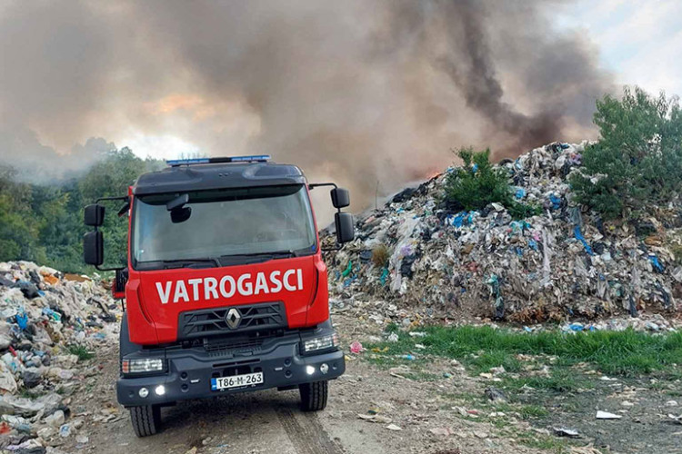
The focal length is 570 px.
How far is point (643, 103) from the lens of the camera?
11641 mm

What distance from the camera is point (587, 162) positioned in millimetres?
11664

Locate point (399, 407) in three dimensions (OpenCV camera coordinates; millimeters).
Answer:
(587, 1805, 5652)

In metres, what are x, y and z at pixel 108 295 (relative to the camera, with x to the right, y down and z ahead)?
(-6.54, 1.93, 15.91)

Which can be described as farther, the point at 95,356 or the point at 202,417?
the point at 95,356

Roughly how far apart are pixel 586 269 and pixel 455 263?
100.0 inches

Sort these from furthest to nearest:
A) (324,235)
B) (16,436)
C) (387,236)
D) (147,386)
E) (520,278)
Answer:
(324,235) > (387,236) > (520,278) > (16,436) > (147,386)

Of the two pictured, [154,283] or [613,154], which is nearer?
[154,283]

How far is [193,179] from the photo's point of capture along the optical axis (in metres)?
4.87

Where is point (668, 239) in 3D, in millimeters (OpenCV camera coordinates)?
(6498, 243, 11203)

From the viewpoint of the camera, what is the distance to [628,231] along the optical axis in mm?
11344

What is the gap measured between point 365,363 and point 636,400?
11.1ft

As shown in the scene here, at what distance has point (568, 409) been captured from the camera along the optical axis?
18.1 feet

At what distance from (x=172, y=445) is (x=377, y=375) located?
119 inches

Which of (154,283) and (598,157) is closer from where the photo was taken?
(154,283)

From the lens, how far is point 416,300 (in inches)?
464

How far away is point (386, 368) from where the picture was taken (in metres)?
7.51

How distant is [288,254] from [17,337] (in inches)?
240

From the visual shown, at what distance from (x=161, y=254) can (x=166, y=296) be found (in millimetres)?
369

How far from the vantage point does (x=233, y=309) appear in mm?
4539

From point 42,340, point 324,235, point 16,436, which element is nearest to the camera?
point 16,436

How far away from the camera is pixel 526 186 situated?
13.8 m

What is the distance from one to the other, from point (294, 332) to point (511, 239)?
7902mm
